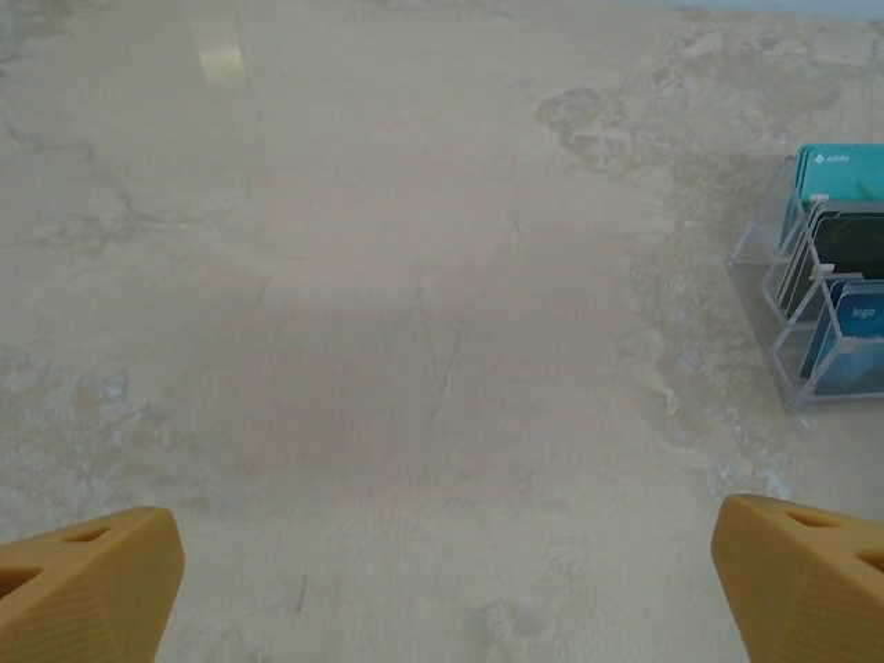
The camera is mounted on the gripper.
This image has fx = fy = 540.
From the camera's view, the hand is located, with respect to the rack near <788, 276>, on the left.
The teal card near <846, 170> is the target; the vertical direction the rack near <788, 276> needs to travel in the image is up.
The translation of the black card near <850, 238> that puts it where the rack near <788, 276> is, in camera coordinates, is 0.022 metres left, 0.018 metres down and 0.014 metres forward.
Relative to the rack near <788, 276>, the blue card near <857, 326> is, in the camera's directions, 0.022 metres right, 0.026 metres down and 0.018 metres back.
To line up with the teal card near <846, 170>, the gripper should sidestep right.
